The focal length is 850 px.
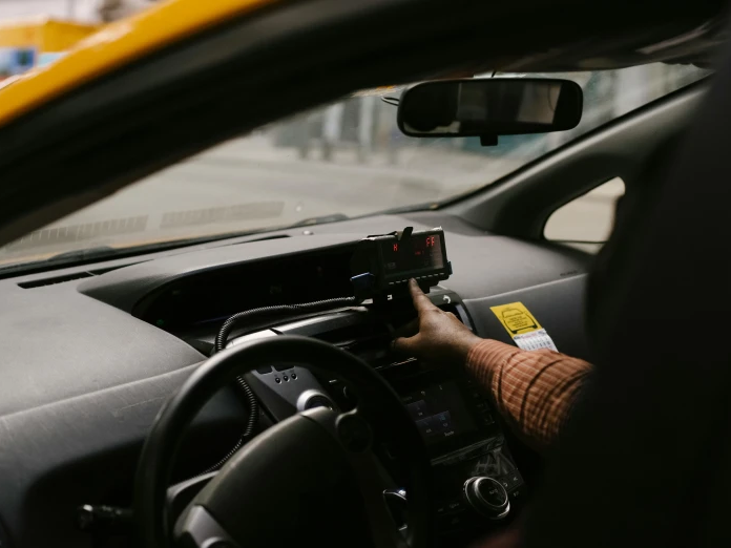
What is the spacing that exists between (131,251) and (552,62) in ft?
8.36

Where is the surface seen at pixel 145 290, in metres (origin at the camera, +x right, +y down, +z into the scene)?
(-0.69, 0.05, 2.66)

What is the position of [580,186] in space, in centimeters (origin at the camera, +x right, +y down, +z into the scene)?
(99, -40, 394)

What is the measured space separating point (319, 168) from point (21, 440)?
12425mm

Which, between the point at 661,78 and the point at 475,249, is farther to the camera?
the point at 475,249

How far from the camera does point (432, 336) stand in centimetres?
259

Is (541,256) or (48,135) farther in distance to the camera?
(541,256)

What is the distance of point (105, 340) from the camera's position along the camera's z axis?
2.38m

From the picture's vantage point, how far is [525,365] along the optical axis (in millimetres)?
2151

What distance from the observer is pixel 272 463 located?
1.64 meters

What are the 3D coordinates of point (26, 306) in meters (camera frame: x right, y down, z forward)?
(-1.03, 0.10, 2.59)

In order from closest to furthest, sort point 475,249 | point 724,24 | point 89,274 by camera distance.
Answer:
point 724,24 → point 89,274 → point 475,249

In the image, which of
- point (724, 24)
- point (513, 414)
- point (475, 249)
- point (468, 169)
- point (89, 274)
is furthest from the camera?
point (468, 169)

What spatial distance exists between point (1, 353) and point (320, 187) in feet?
33.9

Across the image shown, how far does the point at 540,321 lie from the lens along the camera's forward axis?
133 inches

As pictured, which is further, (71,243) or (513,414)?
(71,243)

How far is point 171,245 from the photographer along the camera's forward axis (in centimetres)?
337

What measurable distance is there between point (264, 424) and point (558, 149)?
225 centimetres

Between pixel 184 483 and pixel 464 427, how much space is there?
49.2 inches

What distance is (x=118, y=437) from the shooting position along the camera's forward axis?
2055 mm

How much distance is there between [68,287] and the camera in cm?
283

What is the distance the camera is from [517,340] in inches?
126

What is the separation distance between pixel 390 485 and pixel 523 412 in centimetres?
37
